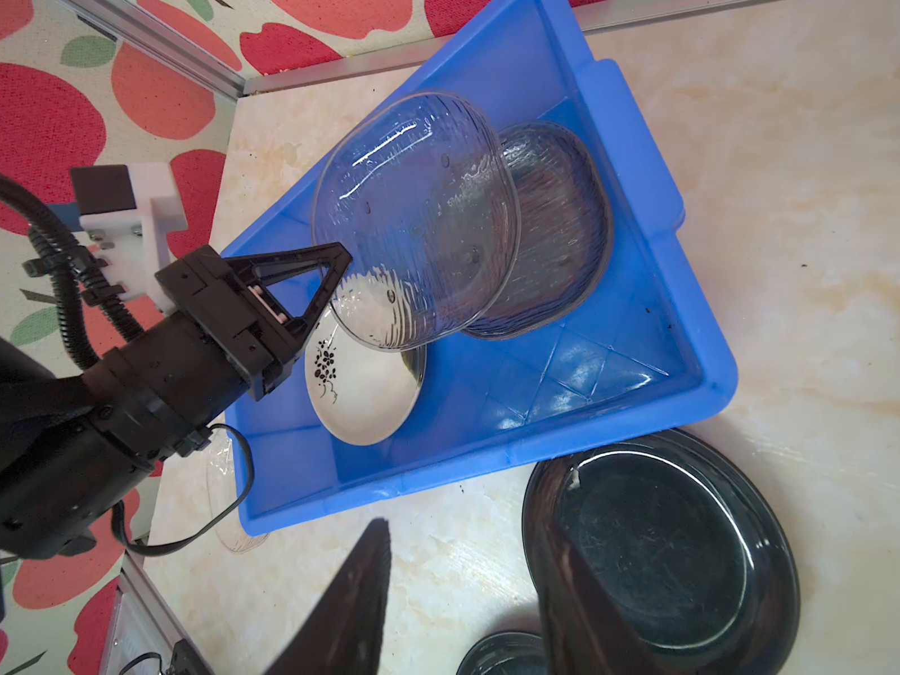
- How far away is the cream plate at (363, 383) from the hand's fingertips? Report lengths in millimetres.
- Distance is 293 millimetres.
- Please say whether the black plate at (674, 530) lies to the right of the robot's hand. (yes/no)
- Yes
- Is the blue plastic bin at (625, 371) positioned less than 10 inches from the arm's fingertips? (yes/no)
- Yes
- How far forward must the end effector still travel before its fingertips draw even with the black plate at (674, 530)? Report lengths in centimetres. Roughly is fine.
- That'd be 9 centimetres.
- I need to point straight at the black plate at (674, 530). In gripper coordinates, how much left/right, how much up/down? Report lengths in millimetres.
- In gripper coordinates, pointing the fingers straight at the black plate at (674, 530) calls for a shift of 135 millimetres to the right and 126 millimetres down.
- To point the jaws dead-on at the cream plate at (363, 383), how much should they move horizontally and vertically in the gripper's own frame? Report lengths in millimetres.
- Aligning the claw with the cream plate at (363, 383) in gripper coordinates takes 92 millimetres to the left and 129 millimetres down.
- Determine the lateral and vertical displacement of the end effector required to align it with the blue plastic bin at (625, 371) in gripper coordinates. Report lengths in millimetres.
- It's 115 millimetres to the right and 56 millimetres down in the gripper's frame.
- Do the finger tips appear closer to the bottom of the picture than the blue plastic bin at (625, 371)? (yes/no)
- Yes.
